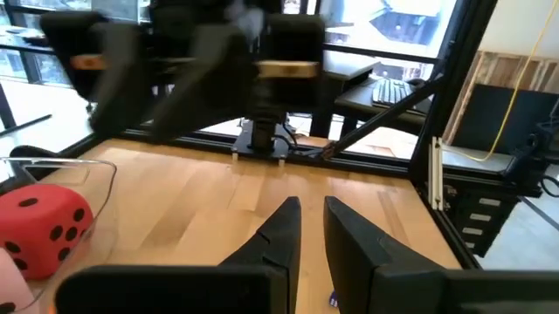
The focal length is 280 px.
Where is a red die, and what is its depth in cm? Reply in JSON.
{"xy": [45, 212], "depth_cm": 31.6}
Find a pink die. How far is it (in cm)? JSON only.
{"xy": [16, 296], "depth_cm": 25.7}
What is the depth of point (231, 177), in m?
0.608
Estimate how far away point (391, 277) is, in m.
0.053
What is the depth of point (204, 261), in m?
0.406
